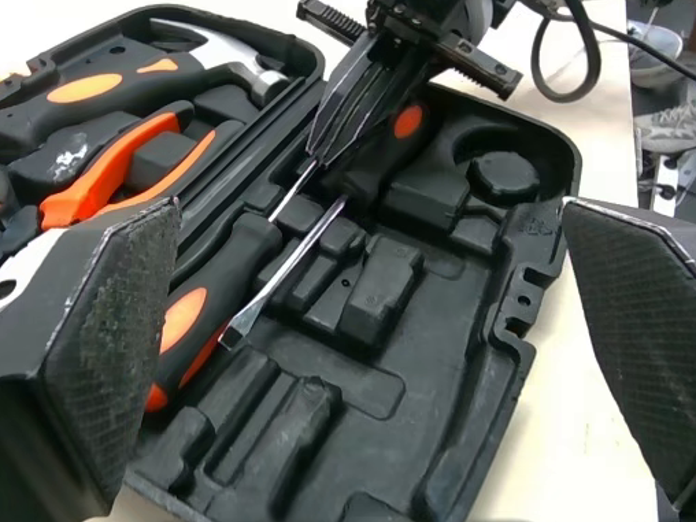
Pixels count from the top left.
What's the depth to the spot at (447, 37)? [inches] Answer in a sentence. Its depth is about 9.8 inches.
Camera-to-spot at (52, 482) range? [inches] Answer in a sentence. The camera is 2.5 inches from the spot at (52, 482).
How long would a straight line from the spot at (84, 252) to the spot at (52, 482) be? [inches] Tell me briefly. Around 1.1 inches.
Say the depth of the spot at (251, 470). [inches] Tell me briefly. 6.9 inches, roughly.
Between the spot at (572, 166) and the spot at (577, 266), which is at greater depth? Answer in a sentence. It's the spot at (572, 166).
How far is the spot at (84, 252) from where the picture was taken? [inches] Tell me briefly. Maybe 2.7 inches.
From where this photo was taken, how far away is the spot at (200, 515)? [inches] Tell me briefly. Roughly 6.4 inches from the viewpoint.
